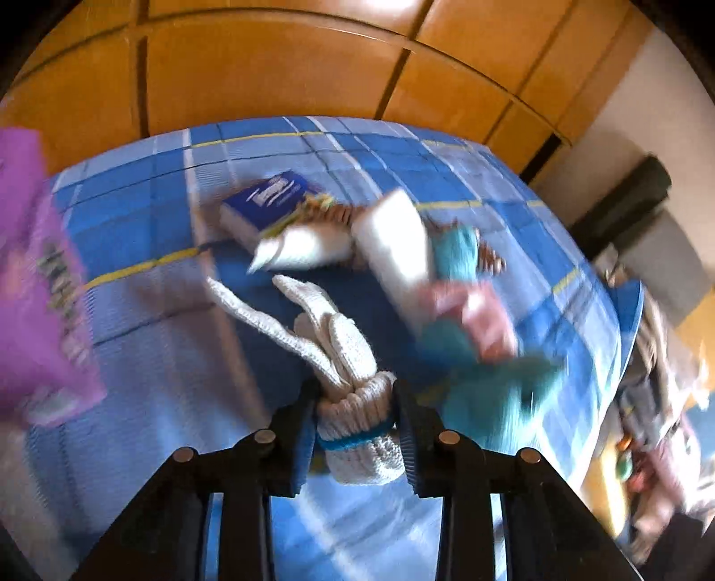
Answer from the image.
> Straight-line distance, the white roll at 393,237 to the blue tissue packet at 268,201?
roughly 95 mm
> Does pixel 523,170 fall at a range of less than 500 mm from the camera?
no
> Looking at this photo, would you say the blue tissue packet at 268,201 is nearer to the camera than the white roll at 393,237?
no
> Report the depth value at pixel 232,229.
roughly 176 mm
> Let me know the depth of pixel 178,228.
roughly 170 mm
> Depth estimate for pixel 275,187, please.
roughly 186 mm
> Pixel 338,140 and pixel 485,454: distance?
roughly 355 mm
